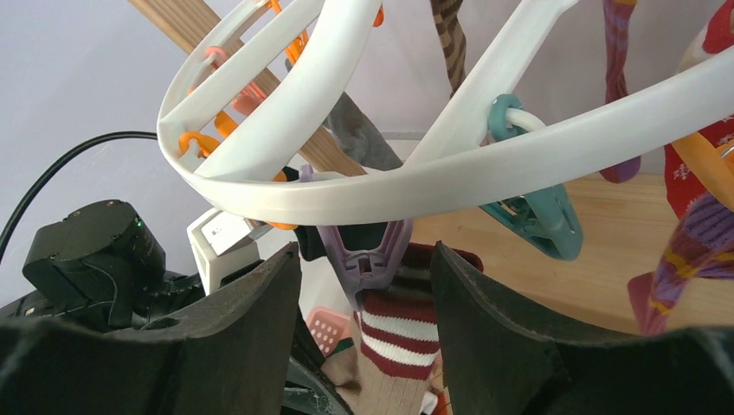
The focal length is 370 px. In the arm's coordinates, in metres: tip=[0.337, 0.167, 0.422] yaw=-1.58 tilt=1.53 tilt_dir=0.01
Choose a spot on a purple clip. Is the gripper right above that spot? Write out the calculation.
Purple clip: pixel (363, 255)
Spot straight below the gripper: (373, 256)
Error right in the picture ≈ -0.003 m
Error up in the picture ≈ 0.001 m
Picture right, in the arm's axes = (cos(yaw), sin(yaw)) = (cos(-1.58), sin(-1.58)) = (-0.009, -1.000)
Picture up, in the arm's axes = (-sin(yaw), cos(yaw)) = (1.000, -0.009)
Move = error right × picture right + error up × picture up = -0.003 × (-0.009, -1.000) + 0.001 × (1.000, -0.009) = (0.001, 0.003) m
Target = tip + move = (0.337, 0.167) + (0.001, 0.003) = (0.338, 0.170) m
Length of the move = √(0.001² + 0.003²) = 0.003 m
Lined up (within 0.02 m)? 0.003 < 0.02, so yes
